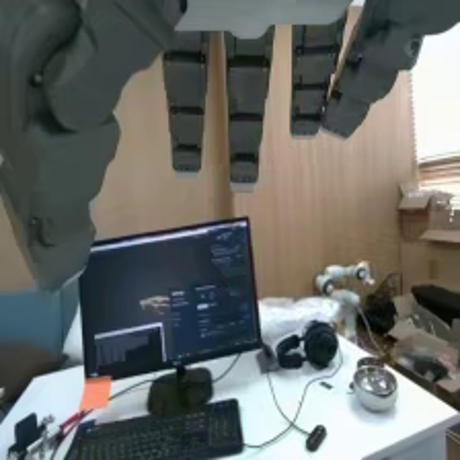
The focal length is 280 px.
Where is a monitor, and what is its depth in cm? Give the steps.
Pixel: (171, 298)
Endpoints: (82, 314), (252, 285)
Size in the image = √((252 − 82)² + (314 − 285)²) = 172 px
Real size ≈ 53.2 cm
Depth = focal length × real size / size in the image = 280 × 53.2 / 172 = 86.6 cm
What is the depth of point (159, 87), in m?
2.50
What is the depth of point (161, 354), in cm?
87.4
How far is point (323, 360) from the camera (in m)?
0.94
